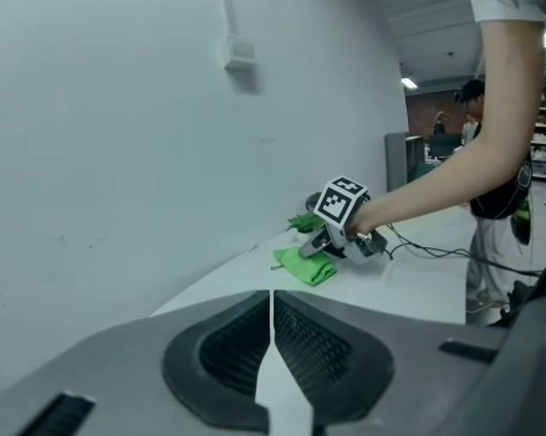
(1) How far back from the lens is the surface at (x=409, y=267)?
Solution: 14.9 in
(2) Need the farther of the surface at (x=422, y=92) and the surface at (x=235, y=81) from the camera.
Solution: the surface at (x=422, y=92)
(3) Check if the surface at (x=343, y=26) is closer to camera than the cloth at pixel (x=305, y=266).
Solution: nope
